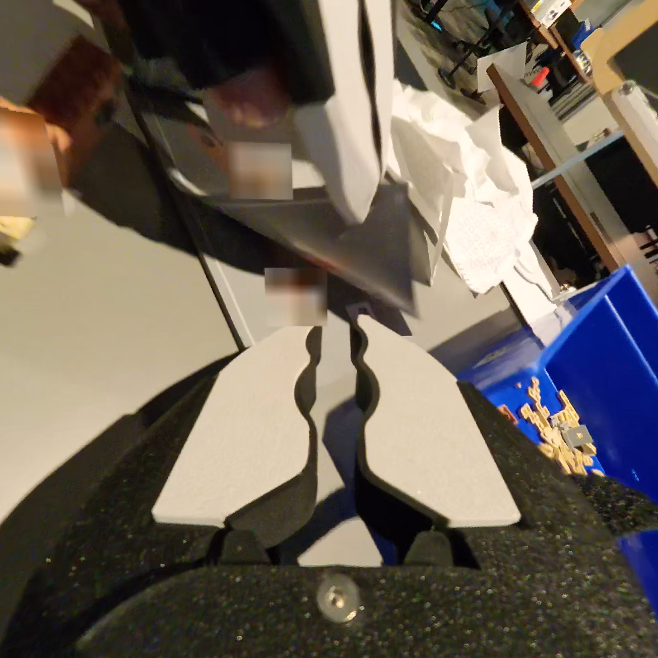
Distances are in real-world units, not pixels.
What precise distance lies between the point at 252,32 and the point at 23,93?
13.5 centimetres

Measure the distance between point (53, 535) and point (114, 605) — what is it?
0.279 feet

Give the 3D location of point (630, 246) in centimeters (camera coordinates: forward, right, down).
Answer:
(164.9, 137.4, -37.1)

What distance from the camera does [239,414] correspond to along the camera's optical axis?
0.08 meters

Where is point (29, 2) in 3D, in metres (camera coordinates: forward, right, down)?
(0.192, -0.148, -0.161)

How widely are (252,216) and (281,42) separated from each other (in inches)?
2.91

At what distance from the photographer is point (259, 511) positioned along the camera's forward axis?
64 millimetres

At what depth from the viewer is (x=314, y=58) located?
0.10m

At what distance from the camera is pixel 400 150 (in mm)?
347

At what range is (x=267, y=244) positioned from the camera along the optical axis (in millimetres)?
211

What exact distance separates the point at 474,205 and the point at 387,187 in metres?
0.22

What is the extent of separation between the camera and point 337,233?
0.557 feet

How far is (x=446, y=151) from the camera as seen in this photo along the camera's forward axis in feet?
1.01

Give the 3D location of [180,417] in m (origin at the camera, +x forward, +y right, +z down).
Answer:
(0.083, -0.034, 0.020)

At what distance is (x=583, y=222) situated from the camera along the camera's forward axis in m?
1.35

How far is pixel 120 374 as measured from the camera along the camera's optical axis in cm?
14.2
